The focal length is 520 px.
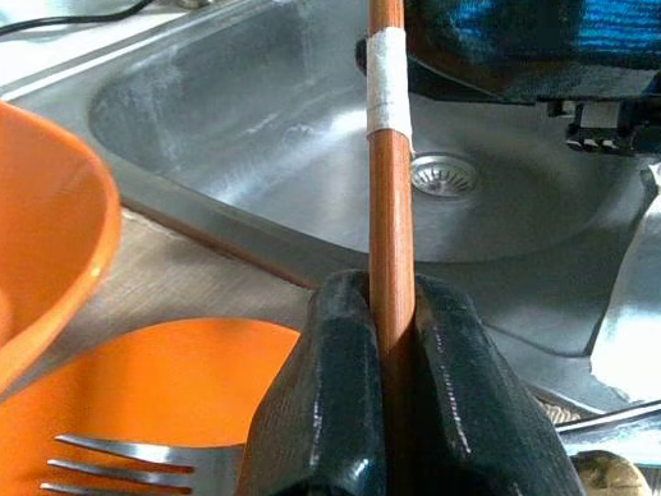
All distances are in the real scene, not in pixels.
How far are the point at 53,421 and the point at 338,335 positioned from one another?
12.6cm

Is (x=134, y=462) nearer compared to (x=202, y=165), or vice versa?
(x=134, y=462)

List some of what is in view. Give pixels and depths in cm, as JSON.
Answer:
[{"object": "fork", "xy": [216, 491], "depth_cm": 13.9}]

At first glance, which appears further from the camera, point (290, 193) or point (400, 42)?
point (290, 193)

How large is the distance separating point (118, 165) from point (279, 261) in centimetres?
12.7

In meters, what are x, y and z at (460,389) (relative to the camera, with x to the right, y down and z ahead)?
(0.016, 0.017, 0.062)

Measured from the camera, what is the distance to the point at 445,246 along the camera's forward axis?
0.515 m

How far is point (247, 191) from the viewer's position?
0.541 meters

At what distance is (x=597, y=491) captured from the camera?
5.49 inches

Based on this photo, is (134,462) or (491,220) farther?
(491,220)

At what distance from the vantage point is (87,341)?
19.2 cm

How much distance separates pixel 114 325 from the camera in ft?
0.650

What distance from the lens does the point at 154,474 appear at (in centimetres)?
14.2

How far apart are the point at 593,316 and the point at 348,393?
162 millimetres

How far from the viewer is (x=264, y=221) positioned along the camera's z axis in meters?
0.247

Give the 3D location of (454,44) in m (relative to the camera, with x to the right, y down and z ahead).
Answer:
(0.027, -0.044, 0.113)

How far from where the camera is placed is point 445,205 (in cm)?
56.9
